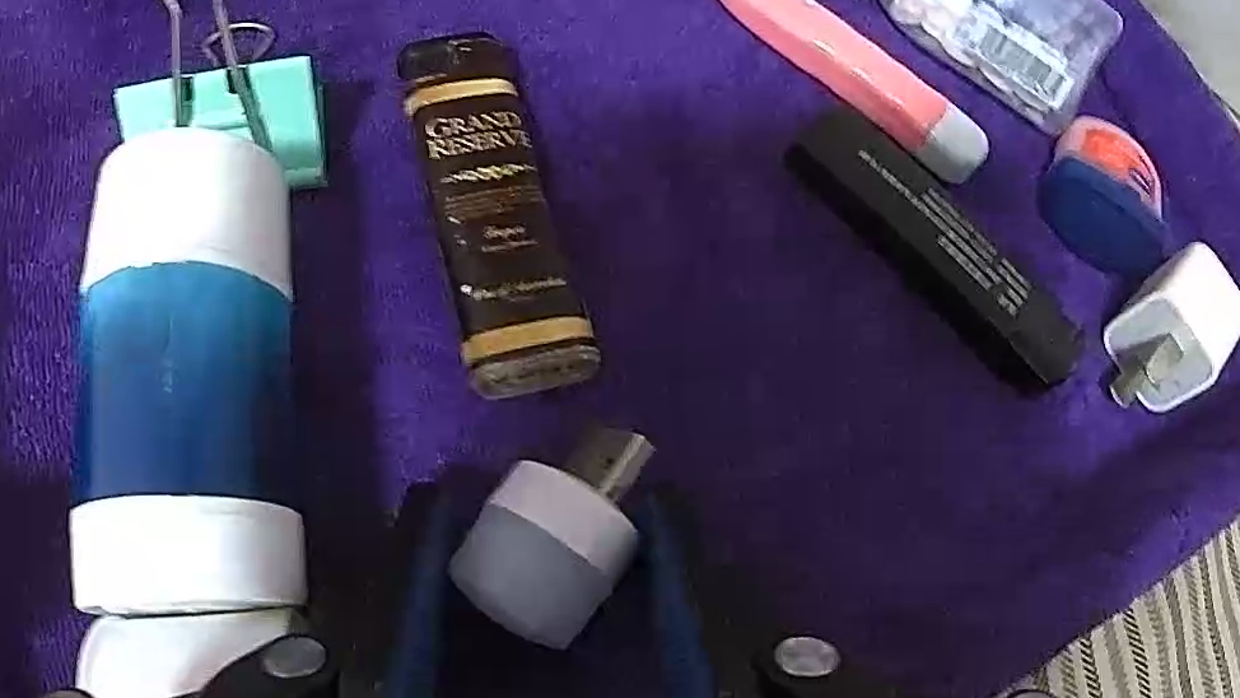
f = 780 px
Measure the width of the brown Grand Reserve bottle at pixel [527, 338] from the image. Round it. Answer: The physical width of the brown Grand Reserve bottle at pixel [527, 338] comes out to 2 centimeters.
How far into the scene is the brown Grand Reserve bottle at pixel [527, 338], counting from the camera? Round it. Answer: Seen from the camera, the brown Grand Reserve bottle at pixel [527, 338] lies at a depth of 13 centimeters.
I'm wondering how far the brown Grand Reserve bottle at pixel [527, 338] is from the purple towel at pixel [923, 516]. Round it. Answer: The 3D distance between the purple towel at pixel [923, 516] and the brown Grand Reserve bottle at pixel [527, 338] comes to 8 centimeters.
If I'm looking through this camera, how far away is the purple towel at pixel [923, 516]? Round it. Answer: The estimated depth of the purple towel at pixel [923, 516] from the camera is 13 centimeters.
